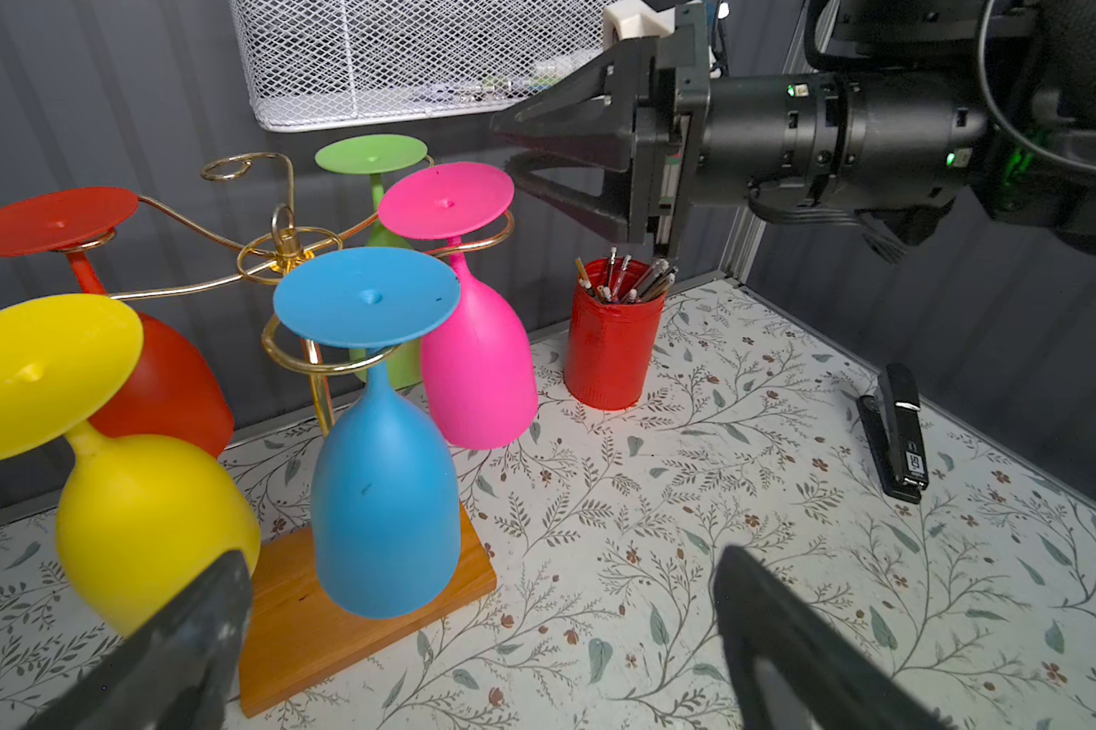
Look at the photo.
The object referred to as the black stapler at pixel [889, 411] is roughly 14.4 cm long.
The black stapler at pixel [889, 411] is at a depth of 56.1 cm.
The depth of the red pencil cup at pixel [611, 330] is 55.5 cm.
